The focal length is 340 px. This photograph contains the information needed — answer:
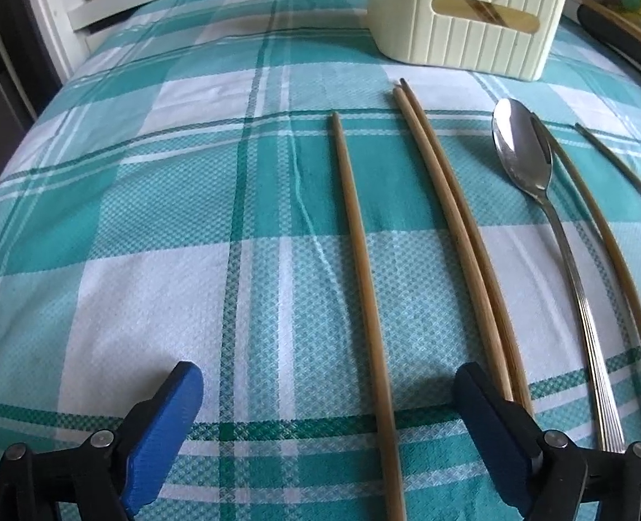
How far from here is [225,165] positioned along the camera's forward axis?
174 millimetres

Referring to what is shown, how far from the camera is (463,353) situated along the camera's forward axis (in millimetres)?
117

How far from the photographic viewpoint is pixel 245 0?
0.388m

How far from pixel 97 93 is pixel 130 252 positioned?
8.87 inches

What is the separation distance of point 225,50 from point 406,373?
0.307 meters

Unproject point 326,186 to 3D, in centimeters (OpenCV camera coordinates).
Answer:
(0.3, -3.5, 16.4)

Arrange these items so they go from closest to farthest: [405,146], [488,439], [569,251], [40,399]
[488,439] → [40,399] → [569,251] → [405,146]

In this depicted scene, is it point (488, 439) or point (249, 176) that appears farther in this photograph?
point (249, 176)

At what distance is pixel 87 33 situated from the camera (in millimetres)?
478

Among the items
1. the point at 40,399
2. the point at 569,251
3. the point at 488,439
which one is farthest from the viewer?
the point at 569,251

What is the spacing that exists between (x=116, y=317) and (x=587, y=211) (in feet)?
0.813

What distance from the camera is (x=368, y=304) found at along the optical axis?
0.127m

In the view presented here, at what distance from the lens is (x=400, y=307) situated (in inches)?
5.03

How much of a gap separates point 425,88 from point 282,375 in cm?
21.4

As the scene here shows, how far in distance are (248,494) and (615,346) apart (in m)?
0.164

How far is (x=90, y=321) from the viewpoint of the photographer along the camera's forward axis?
0.126 meters

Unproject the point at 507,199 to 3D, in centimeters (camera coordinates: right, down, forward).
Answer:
(9.7, -3.2, 15.9)

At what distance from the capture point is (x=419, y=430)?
10.2cm

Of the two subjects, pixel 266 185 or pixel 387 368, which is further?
pixel 266 185

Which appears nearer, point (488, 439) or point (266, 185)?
point (488, 439)

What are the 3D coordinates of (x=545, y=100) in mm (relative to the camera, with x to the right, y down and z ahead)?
(190, -138, 225)

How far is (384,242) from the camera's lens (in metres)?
0.145

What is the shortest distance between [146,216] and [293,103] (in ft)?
0.380
